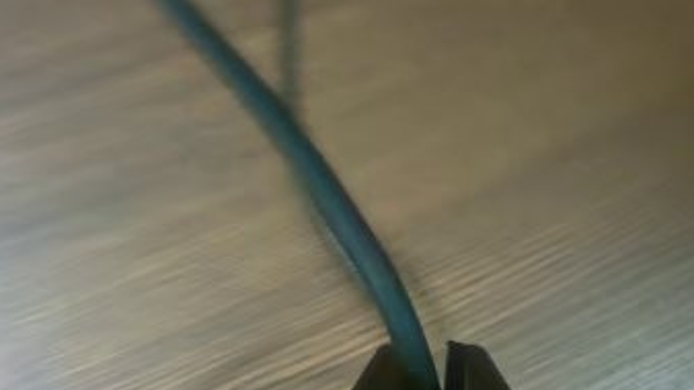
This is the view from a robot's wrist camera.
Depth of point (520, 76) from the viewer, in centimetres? 25.6 centimetres
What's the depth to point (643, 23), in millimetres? 260 millimetres
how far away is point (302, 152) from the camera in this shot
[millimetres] 251 millimetres
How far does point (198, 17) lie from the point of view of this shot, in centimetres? 24.8 centimetres
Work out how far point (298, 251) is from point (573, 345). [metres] 0.113 metres
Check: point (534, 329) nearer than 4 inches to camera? no
